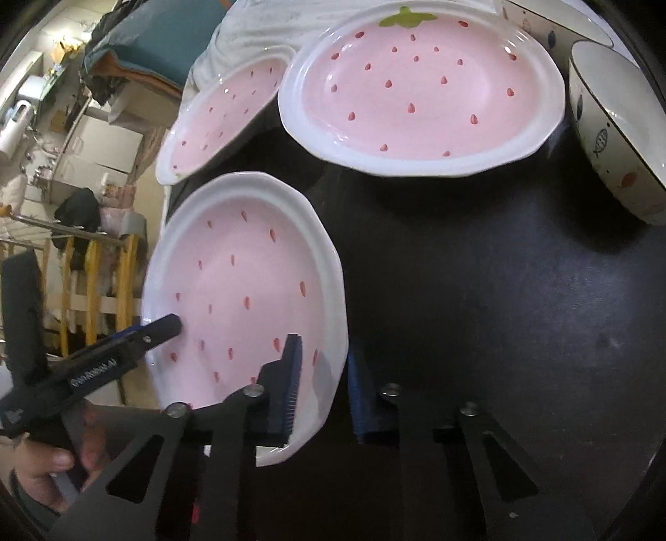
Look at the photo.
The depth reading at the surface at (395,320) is 13.0 cm.
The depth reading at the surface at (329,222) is 15.6 cm.
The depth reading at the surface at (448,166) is 9.8 cm.
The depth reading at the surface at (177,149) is 25.0 cm.
